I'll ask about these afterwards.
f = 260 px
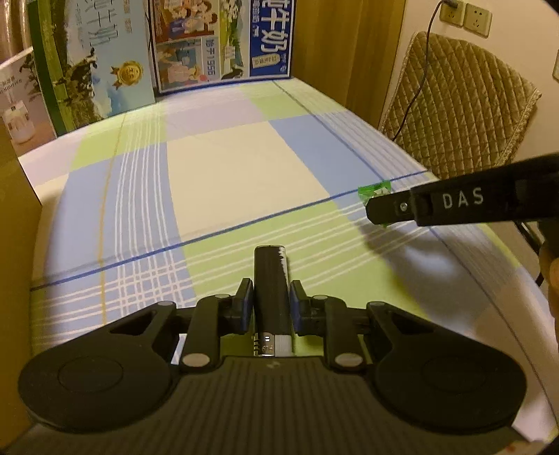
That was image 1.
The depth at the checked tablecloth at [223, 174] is 27.0 centimetres.
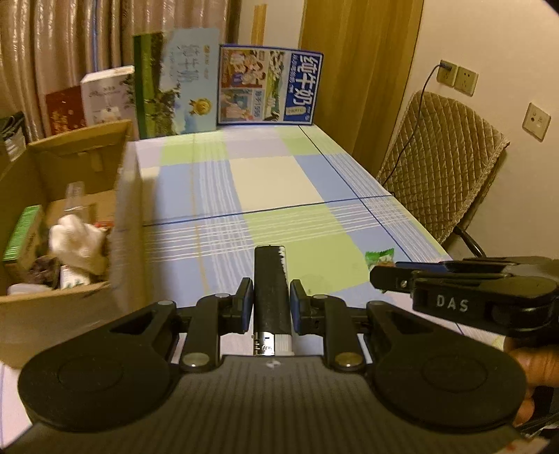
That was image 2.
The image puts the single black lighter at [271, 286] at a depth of 14.9 centimetres.
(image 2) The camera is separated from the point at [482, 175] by 59.6 centimetres.
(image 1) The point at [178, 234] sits 21.4 centimetres from the camera.
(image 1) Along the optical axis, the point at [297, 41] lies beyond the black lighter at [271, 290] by 38.8 centimetres.
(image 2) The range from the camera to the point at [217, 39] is 48.3 centimetres.
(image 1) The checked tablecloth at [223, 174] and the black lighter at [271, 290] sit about 15.6 centimetres from each other.
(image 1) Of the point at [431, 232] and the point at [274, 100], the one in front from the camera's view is the point at [431, 232].
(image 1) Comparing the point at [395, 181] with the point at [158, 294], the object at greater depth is the point at [395, 181].
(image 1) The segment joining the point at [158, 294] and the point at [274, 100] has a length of 37.0 centimetres.
